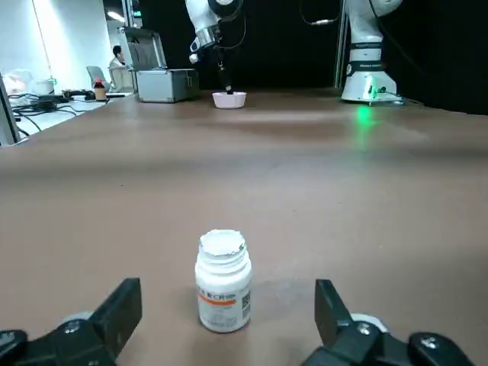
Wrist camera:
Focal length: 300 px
the vitamin box @ 223,282 broader than 2 centimeters
Yes.
Looking at this picture, how long is the vitamin box @ 223,282? Answer in centimeters. Reply in plain English.
Roughly 6.2 centimeters at its longest.
Tell me the distance from the viewpoint to the vitamin box @ 223,282. Answer in centimeters. Reply in plain English.
That's 16.4 centimeters.
